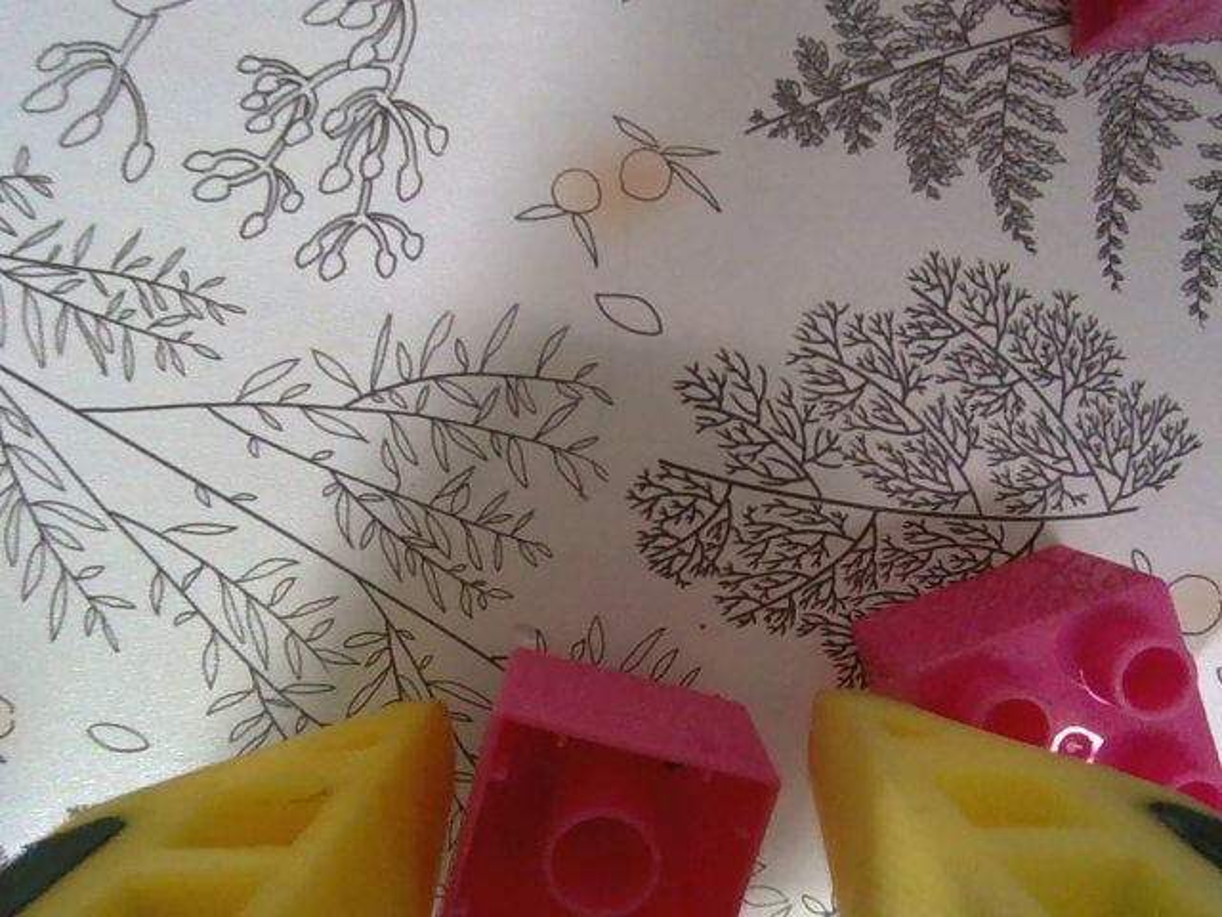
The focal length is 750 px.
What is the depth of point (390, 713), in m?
0.086
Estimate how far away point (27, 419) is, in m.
0.096
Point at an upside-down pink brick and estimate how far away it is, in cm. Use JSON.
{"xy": [611, 793], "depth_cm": 8.1}
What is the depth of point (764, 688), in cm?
10.2
